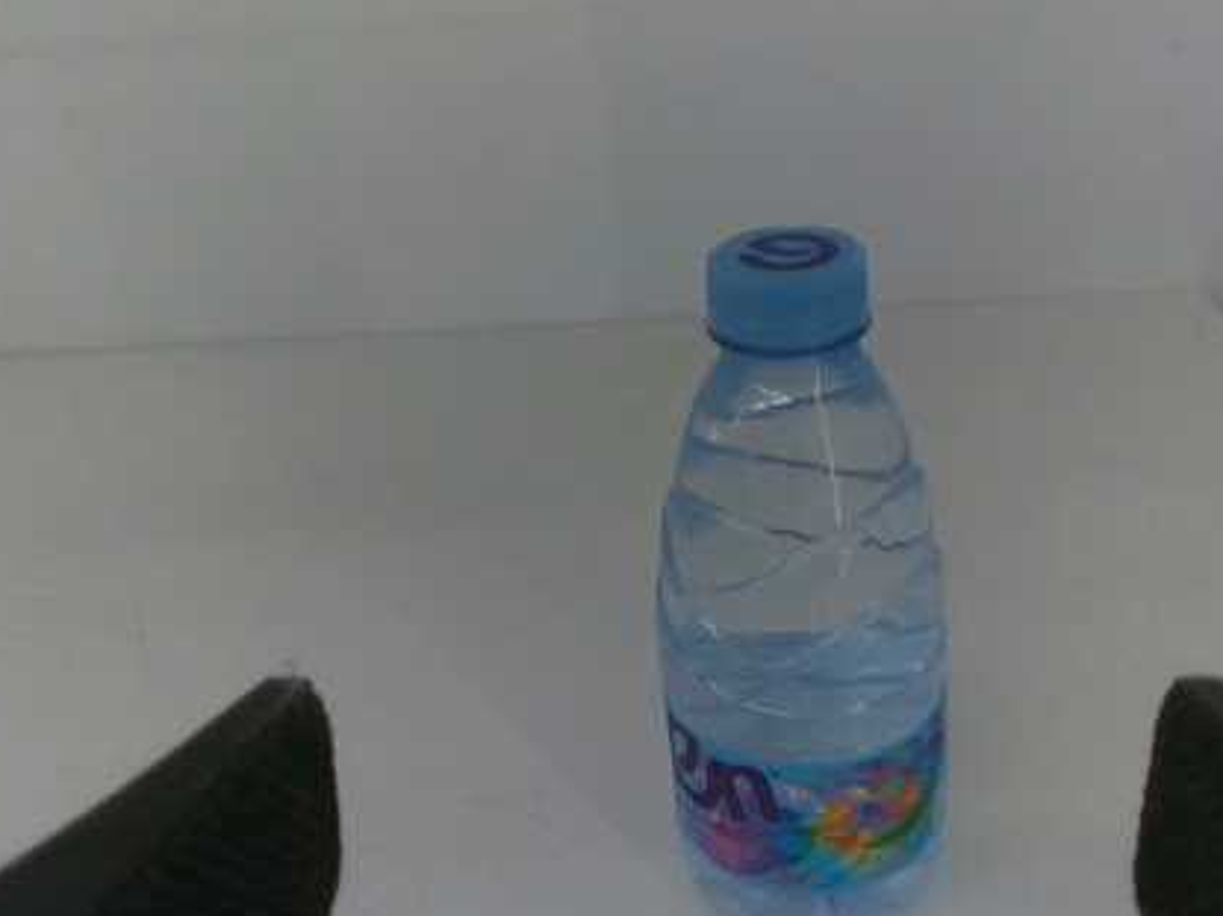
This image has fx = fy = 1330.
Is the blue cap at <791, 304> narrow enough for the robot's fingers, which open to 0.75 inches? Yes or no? No.
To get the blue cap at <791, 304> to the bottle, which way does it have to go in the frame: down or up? Down.
